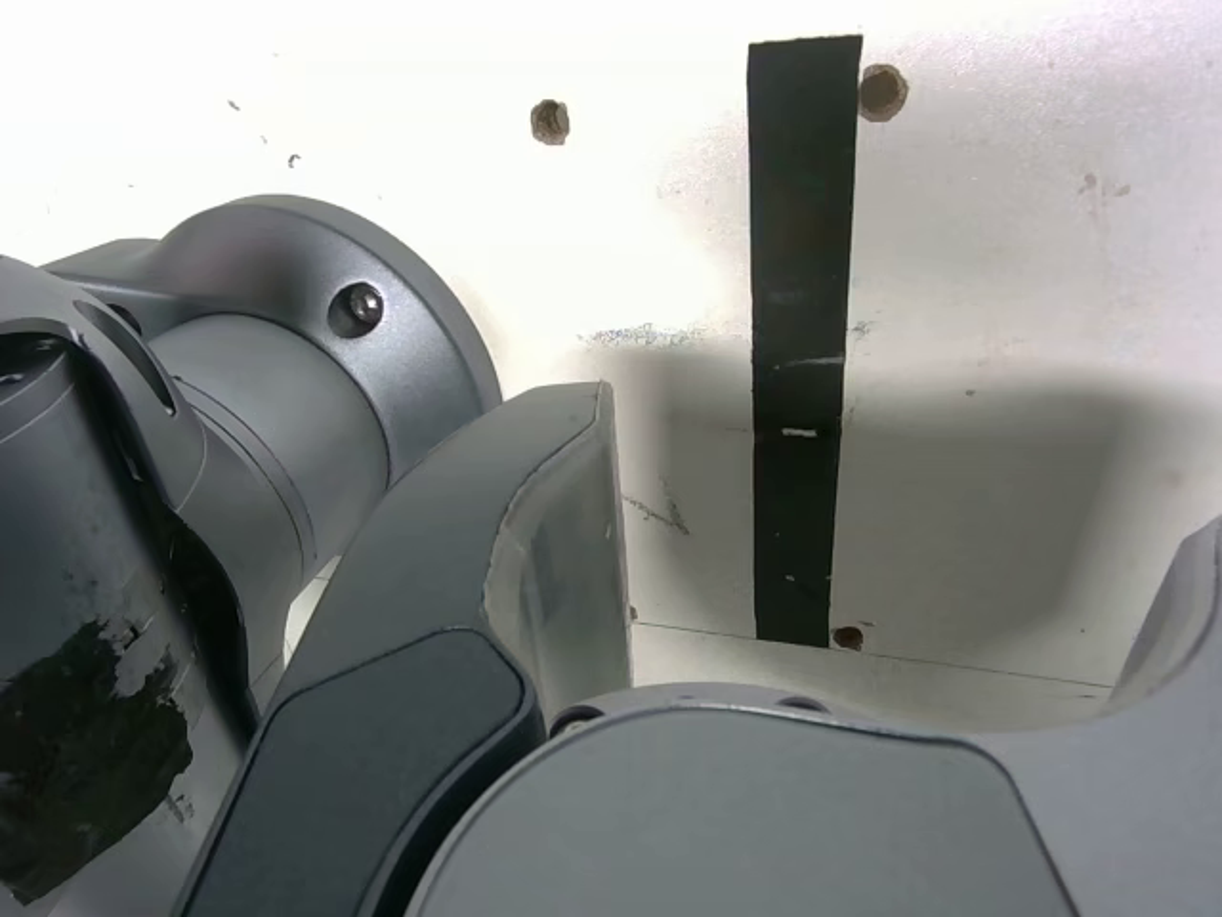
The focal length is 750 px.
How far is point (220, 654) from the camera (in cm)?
13.9
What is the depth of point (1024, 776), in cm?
5.5
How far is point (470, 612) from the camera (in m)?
0.077
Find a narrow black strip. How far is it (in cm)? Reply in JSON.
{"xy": [799, 81], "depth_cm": 13.6}
